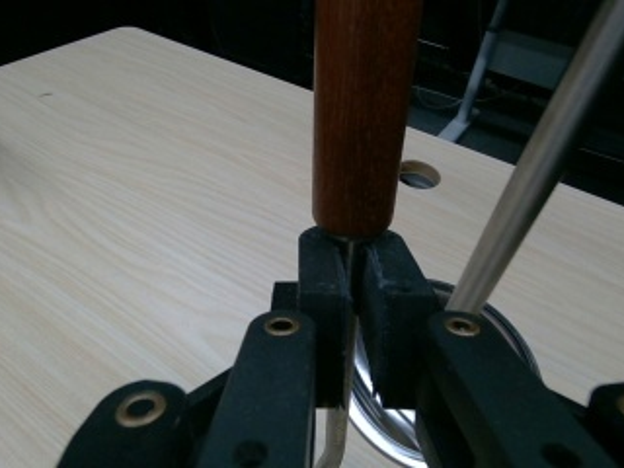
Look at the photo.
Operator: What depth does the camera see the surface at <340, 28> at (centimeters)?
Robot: About 7.1 centimeters.
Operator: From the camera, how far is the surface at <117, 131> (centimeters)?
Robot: Roughly 47.2 centimeters from the viewpoint.
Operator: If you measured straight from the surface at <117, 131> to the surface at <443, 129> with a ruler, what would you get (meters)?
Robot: About 1.488 meters, straight-line.
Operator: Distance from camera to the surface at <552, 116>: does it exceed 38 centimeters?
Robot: nope
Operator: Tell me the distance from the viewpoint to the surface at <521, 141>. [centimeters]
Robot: Approximately 167.9 centimeters.
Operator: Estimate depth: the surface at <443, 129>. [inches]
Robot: It's roughly 67.7 inches from the lens.
